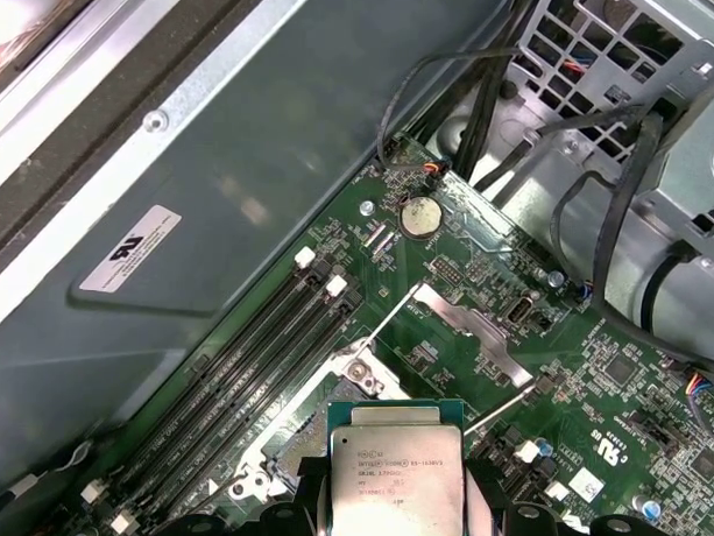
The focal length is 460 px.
The camera depth at the cpu cover at (469, 328) is 0.226 meters.
Going straight from the cpu cover at (469, 328) to pixel (507, 100) covers 0.131 meters.
From the lens, pixel (462, 359) is about 0.226 meters away.
Measured from the camera, pixel (135, 62) is 0.089 meters away.
distance from pixel (319, 57) to pixel (135, 62) is roughly 0.057 meters
Of pixel (68, 466) and pixel (177, 205), the camera is farther from pixel (68, 466).
Looking through the camera, pixel (319, 57) is about 0.132 meters away.
